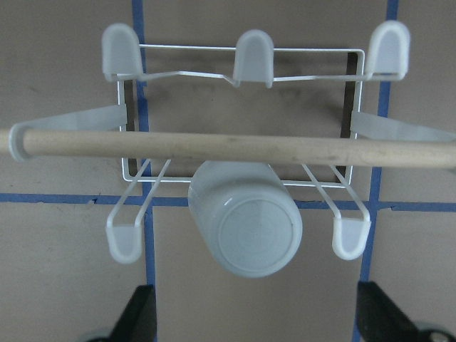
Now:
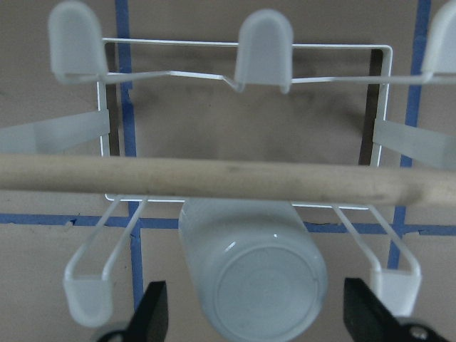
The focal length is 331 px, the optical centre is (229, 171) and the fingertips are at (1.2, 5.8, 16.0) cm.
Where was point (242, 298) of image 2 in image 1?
[238, 238]
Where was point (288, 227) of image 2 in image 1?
[272, 186]
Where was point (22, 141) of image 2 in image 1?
[69, 126]
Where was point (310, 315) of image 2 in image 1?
[289, 252]
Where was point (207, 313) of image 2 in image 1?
[212, 250]
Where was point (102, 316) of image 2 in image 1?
[134, 256]
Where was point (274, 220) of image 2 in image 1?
[262, 182]
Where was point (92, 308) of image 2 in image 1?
[127, 249]
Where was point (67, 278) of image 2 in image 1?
[108, 225]
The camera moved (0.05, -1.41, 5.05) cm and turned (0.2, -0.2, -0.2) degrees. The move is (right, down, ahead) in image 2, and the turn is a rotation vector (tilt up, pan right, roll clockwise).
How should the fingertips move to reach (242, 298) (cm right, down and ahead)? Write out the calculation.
In image 1: (238, 238)
Lens distortion: small
With the camera's turn undone = (238, 238) rotated by (-0.2, 0.2, 0.2) degrees = (239, 239)
Disparity in y = 239 - 298 = -59 px
Pixels from centre = 239 - 171 = 68 px
Depth = (focal length × move down - pixels from centre × move ahead) / disparity = (331 × (-1.41) - 68 × 5.05) / (-59) = (-466.71 - 343.4) / (-59) = -810.11 / (-59) = 13.7 cm
Right of the camera = (x - centre x) × depth / focal length = (242 - 229) × 13.7 / 331 = 0.5 cm
Down from the camera = (y - centre y) × depth / focal length = (298 - 171) × 13.7 / 331 = 5.3 cm
Offset = (right, down, depth) - fingertips = (0.5, 5.3, 13.7) - (1.2, 5.8, 16.0) = (-0.7, -0.5, -2.3) cm
Between the fingers? yes
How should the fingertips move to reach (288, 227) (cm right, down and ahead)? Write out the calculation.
In image 1: (272, 186)
Lens distortion: small
With the camera's turn undone = (272, 186) rotated by (-0.2, 0.2, 0.2) degrees = (273, 187)
Disparity in y = 187 - 227 = -40 px
Pixels from centre = 187 - 171 = 16 px
Depth = (focal length × move down - pixels from centre × move ahead) / disparity = (331 × (-1.41) - 16 × 5.05) / (-40) = (-466.71 - 80.8) / (-40) = -547.51 / (-40) = 13.7 cm
Right of the camera = (x - centre x) × depth / focal length = (288 - 229) × 13.7 / 331 = 2.4 cm
Down from the camera = (y - centre y) × depth / focal length = (227 - 171) × 13.7 / 331 = 2.3 cm
Offset = (right, down, depth) - fingertips = (2.4, 2.3, 13.7) - (1.2, 5.8, 16.0) = (1.2, -3.5, -2.3) cm
Between the fingers? no
